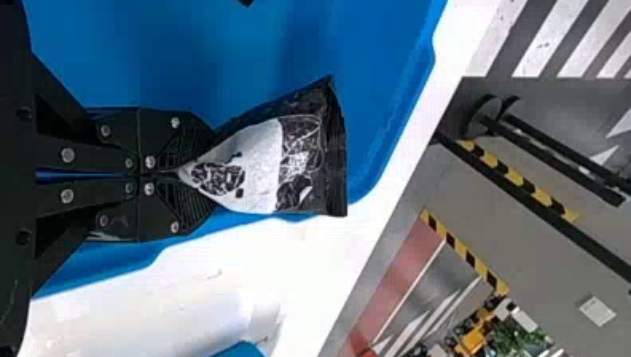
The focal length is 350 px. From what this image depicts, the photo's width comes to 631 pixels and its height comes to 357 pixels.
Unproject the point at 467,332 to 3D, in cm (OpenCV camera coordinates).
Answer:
(424.2, 429.4, 946.6)

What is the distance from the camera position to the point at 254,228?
1.121ft

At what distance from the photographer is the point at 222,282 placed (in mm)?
370

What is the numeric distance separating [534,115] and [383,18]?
3.21 m

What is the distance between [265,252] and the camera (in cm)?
38.0

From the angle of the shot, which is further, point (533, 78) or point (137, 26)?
point (533, 78)

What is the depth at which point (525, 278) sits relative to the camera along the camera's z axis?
212.1 cm

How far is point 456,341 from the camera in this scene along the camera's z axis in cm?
929.8

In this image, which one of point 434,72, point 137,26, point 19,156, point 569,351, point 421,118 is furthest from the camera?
point 569,351

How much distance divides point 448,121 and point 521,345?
32.723 ft

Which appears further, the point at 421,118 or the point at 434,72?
the point at 421,118

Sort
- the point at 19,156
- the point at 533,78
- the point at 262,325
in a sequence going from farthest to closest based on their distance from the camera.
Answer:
the point at 533,78 > the point at 262,325 > the point at 19,156

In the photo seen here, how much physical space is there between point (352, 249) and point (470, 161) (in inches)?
46.73

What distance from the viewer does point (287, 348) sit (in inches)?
24.04

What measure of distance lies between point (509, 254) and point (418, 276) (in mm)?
1867

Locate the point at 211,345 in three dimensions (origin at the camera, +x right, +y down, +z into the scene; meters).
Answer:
(-0.132, 0.212, 0.441)

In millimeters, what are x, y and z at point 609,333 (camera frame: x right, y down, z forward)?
(1585, 840, 1805)

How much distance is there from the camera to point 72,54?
171 millimetres

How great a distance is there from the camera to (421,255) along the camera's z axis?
3.50 meters

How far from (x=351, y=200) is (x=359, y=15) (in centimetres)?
12.6

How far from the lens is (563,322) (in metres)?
1.98

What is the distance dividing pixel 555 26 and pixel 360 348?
13.861ft

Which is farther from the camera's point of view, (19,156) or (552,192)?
(552,192)
